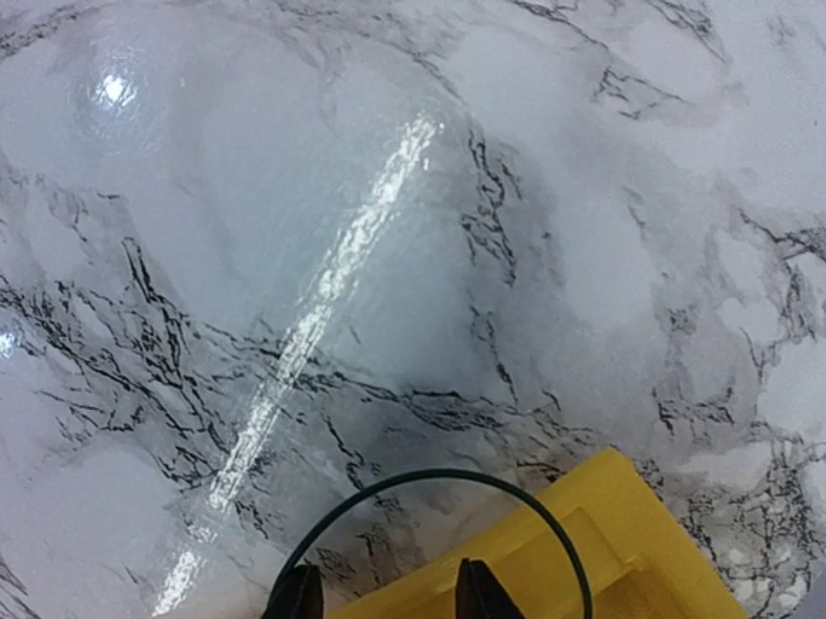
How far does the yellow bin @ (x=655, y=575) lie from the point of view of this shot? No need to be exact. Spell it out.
eight centimetres
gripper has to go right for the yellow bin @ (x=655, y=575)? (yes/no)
yes
